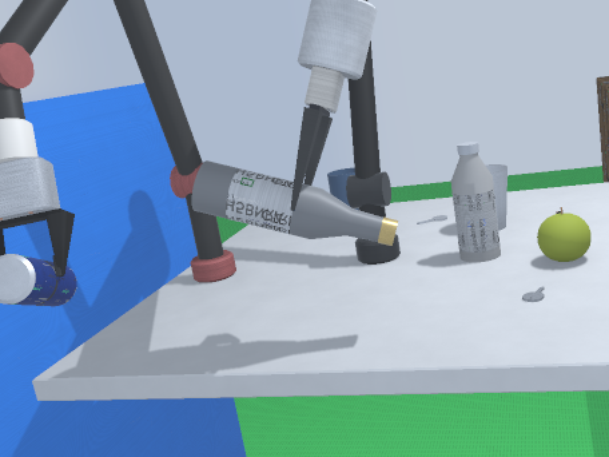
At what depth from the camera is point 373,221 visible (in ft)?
2.573

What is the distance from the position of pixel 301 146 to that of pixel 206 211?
0.141 meters

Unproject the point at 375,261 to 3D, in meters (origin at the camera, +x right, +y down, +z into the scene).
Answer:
(0.109, 0.050, 1.067)

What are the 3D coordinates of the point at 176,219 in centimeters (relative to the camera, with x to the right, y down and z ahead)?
(-27.6, -1.9, 155.1)

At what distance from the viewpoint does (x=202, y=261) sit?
1.131 metres

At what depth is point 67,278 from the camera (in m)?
0.854

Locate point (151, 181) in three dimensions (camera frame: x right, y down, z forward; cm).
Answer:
(-31.3, -9.8, 146.8)

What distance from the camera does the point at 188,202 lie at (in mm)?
1117

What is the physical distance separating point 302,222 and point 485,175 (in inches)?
12.86

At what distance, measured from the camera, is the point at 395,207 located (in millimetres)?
1412

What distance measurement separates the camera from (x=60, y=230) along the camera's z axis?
817 millimetres

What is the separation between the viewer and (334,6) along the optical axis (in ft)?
2.451

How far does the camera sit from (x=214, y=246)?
1.132m

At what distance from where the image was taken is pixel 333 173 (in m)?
1.418

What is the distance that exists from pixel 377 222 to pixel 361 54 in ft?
0.610
